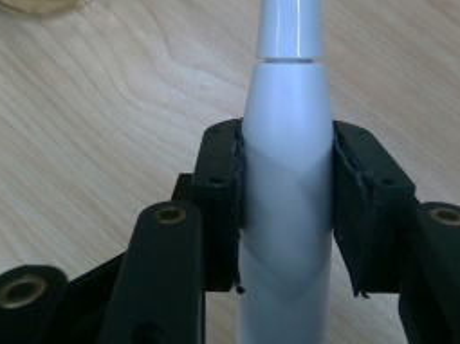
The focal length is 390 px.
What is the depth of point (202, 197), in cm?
7.4
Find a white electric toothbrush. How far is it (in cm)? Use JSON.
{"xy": [285, 119], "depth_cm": 8.8}
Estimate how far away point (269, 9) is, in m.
0.091
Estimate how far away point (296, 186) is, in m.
0.089
